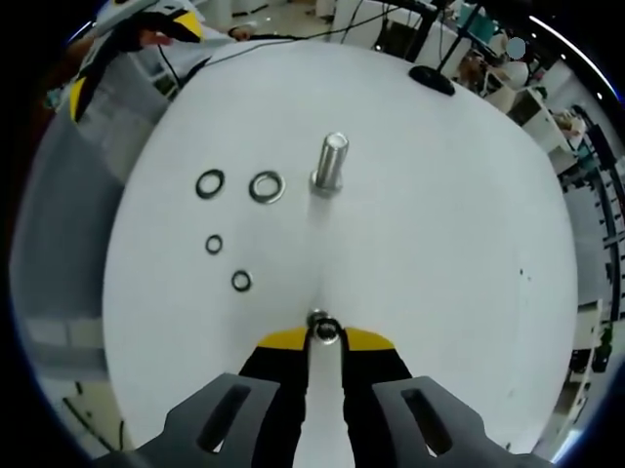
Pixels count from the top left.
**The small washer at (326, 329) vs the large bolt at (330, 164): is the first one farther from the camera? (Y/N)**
N

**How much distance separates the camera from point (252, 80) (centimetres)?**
That's 23.8 cm.

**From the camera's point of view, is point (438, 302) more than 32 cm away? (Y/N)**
N

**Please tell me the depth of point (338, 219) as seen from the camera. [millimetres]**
190 mm, roughly.

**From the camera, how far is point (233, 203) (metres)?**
Close to 0.184 m.

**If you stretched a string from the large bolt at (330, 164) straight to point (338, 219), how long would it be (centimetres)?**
It comes to 5.5 cm.

